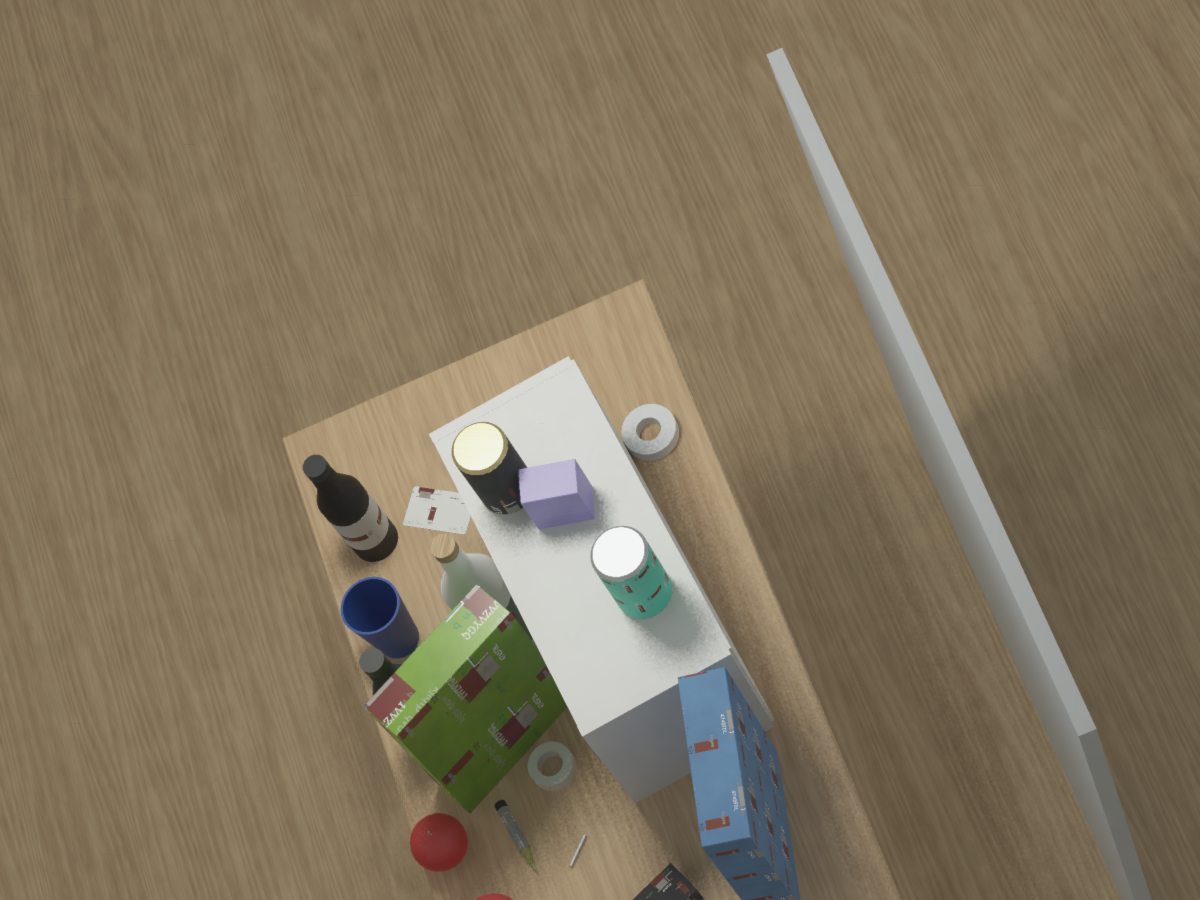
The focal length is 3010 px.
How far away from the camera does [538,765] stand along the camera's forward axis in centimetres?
359.4

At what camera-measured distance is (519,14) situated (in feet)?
16.62

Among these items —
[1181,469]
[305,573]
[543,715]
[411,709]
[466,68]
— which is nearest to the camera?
[411,709]

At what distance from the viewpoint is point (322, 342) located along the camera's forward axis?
16.059 ft

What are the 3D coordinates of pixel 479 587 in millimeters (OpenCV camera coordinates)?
(-136, 156, 3404)

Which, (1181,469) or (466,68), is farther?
(466,68)

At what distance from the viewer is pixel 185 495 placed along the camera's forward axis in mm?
4840

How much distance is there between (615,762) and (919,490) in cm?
121.1

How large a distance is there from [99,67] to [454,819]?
2.14 metres

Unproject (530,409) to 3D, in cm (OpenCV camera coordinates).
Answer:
(-8.2, -4.8, 353.2)

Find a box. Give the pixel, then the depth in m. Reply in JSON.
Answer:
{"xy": [556, 494], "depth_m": 3.390}

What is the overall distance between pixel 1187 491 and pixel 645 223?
991mm

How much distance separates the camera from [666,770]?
138.51 inches

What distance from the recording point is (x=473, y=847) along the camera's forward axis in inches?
141.15

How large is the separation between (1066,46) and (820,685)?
3.691ft

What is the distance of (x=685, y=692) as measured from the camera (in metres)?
3.29

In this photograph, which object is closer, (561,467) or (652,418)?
(561,467)

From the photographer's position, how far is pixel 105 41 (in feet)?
17.28
